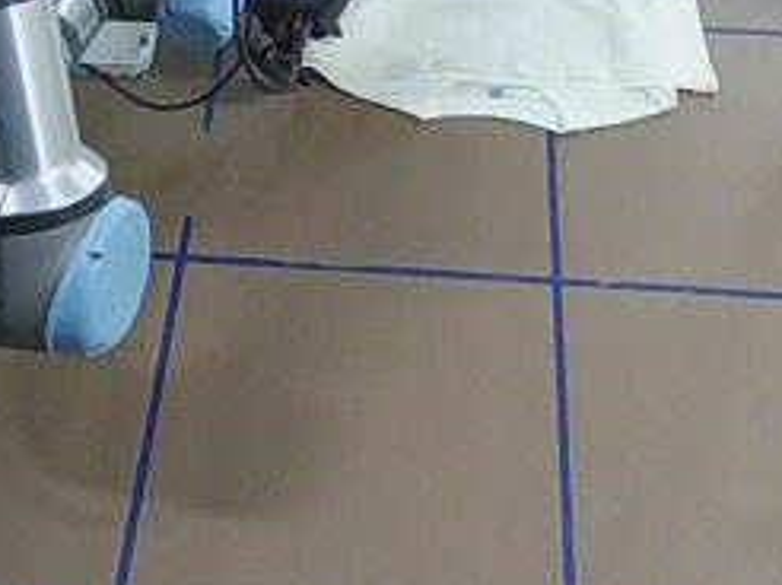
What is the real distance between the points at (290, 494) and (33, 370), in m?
0.291
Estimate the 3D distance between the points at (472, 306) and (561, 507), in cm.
23.4
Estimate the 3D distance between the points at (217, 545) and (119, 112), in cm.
55.1
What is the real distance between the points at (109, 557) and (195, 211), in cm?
40.5
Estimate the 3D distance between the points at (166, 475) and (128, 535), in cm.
6.8
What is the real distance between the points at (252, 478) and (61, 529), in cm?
18.0
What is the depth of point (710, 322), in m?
1.212
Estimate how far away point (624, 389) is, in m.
1.160
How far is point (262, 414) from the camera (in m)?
1.144
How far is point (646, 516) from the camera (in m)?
1.085
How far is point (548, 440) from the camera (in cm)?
112.6
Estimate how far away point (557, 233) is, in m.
1.269
